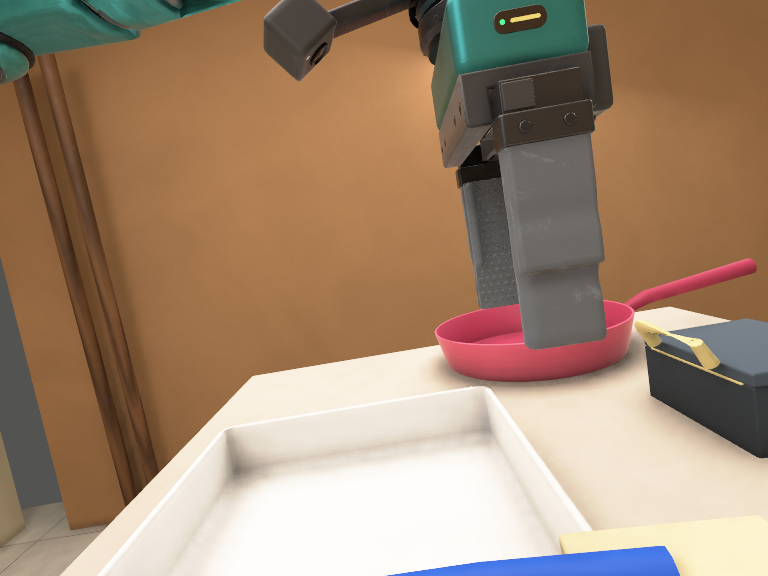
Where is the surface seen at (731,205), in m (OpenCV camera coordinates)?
(1.267, -0.301, 1.663)

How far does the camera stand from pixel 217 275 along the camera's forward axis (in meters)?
1.687

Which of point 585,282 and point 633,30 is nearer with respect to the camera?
point 585,282

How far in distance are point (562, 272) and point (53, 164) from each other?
1.991 metres

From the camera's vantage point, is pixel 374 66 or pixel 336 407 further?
pixel 374 66

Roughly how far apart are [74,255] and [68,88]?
59.5cm

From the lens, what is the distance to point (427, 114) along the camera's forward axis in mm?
1629

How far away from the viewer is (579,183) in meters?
0.156

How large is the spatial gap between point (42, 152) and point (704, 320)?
1904 mm

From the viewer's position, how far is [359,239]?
167.4 centimetres

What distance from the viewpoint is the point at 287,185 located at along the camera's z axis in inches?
65.10

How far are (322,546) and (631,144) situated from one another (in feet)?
5.822

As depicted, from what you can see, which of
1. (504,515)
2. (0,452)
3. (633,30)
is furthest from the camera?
(0,452)

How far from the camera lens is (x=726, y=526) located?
0.517ft

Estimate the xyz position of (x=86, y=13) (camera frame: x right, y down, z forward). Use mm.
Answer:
(-158, -146, 242)

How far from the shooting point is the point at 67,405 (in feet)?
5.699

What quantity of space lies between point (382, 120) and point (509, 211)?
157.5cm

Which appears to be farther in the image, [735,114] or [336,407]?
[735,114]

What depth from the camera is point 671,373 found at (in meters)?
0.400

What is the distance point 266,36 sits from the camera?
19.3 cm

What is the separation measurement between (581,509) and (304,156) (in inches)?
60.67

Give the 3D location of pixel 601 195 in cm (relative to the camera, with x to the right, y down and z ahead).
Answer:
(79.1, -33.6, 165.9)

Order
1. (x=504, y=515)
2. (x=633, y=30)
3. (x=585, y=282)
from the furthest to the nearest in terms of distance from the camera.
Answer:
(x=633, y=30) → (x=504, y=515) → (x=585, y=282)
